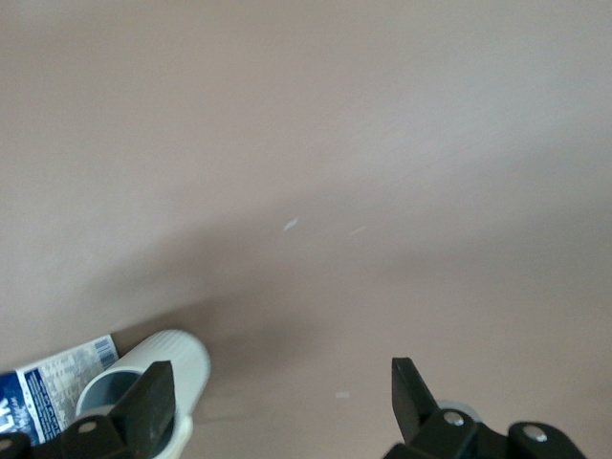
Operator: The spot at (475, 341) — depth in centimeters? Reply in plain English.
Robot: Along the camera's viewing axis, the spot at (475, 341) is 38.1 cm out.
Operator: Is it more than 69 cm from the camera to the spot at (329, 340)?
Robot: no
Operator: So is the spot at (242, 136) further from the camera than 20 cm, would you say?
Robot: yes
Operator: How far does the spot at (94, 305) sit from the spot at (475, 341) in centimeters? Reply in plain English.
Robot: A string stretched from the spot at (475, 341) to the spot at (94, 305) would measure 39.8 cm.
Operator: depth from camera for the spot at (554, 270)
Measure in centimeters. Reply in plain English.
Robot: Measured from the camera, the spot at (554, 270) is 37.5 cm away.
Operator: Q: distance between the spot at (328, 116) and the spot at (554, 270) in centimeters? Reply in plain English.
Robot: The straight-line distance between the spot at (328, 116) and the spot at (554, 270) is 27.8 cm.
